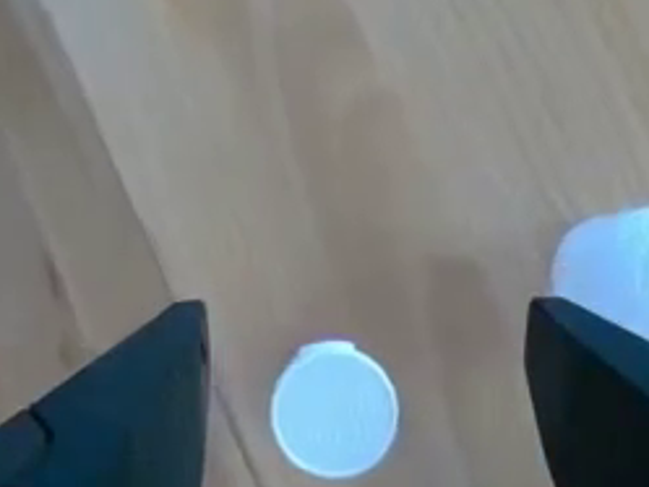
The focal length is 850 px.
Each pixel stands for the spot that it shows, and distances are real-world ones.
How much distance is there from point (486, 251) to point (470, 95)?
46 millimetres

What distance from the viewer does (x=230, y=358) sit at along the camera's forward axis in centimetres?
23.7

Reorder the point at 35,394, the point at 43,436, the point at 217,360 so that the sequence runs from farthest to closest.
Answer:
the point at 35,394
the point at 217,360
the point at 43,436

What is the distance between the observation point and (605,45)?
0.816 ft

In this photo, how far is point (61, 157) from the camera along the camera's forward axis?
1.271 ft

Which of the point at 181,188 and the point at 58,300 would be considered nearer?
the point at 181,188

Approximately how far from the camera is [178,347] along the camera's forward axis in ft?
0.292

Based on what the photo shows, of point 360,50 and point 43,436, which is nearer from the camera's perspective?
point 43,436

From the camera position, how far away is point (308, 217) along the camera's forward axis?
0.240m

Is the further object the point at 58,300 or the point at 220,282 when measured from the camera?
the point at 58,300

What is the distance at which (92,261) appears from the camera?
38.7 cm

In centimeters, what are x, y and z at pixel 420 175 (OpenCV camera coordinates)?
(2.8, -2.0, 24.4)

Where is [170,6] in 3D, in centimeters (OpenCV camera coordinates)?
(-4.5, -6.9, 24.1)

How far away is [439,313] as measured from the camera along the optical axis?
0.240 meters

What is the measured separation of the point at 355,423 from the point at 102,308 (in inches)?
9.33

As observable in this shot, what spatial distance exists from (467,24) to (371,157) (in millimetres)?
49

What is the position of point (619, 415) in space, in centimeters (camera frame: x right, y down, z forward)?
(2.8, 1.6, 8.3)

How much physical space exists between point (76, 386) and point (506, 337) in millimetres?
178

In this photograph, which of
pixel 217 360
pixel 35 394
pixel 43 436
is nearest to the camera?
pixel 43 436

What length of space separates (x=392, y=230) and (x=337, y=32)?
6.0 cm

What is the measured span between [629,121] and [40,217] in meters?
0.261

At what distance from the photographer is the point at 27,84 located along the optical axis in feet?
1.272

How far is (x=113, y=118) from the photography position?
0.784ft
